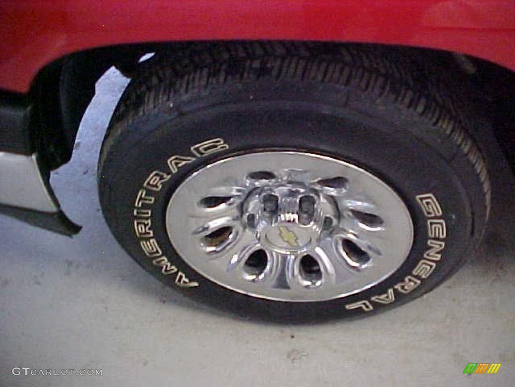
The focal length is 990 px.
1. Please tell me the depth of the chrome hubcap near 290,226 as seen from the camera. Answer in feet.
6.3 feet
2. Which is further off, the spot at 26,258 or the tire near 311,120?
The spot at 26,258
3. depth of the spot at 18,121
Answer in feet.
5.8 feet
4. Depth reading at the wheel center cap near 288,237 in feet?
6.4 feet
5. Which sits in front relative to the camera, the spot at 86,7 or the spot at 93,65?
The spot at 86,7
